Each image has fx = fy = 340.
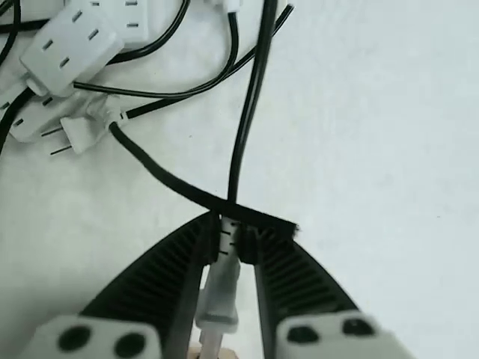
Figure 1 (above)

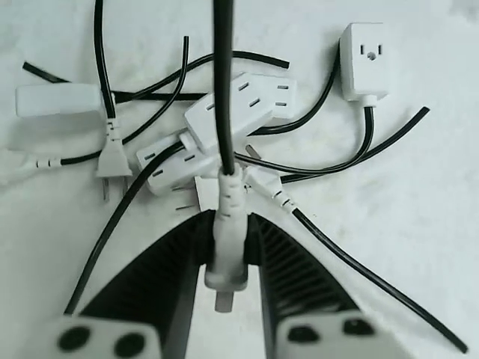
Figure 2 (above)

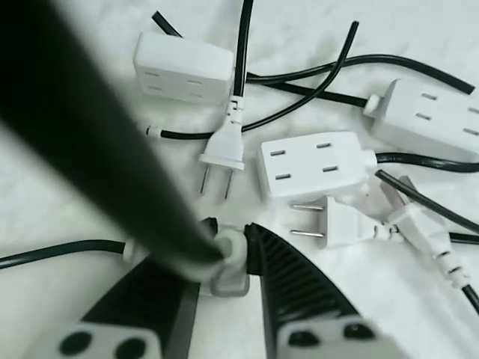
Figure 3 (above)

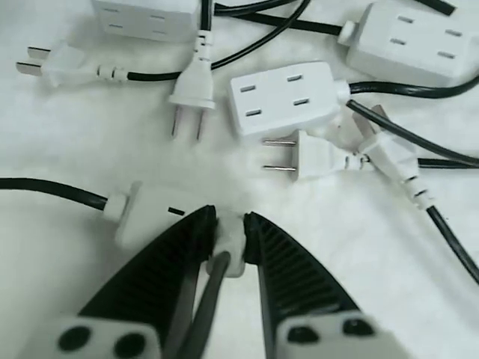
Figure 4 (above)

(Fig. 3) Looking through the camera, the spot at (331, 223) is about 6.0 inches away.
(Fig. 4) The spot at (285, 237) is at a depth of 4.7 inches.
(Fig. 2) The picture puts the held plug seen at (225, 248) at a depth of 4.9 inches.
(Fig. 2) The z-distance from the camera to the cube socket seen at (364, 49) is 8.8 inches.
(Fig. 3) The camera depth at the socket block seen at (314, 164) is 6.1 inches.
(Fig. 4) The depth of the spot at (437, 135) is 5.6 inches.
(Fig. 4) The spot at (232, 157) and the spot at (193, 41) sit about 2.2 inches from each other.
